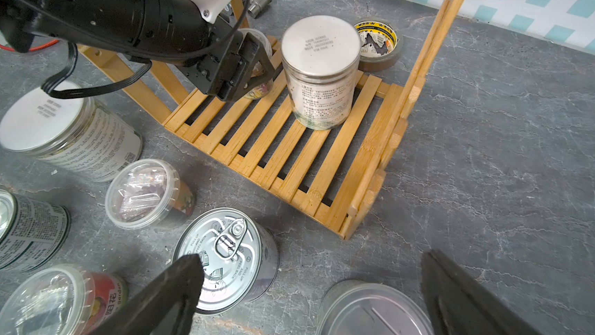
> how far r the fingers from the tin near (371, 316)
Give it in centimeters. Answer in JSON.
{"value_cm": 8.0}
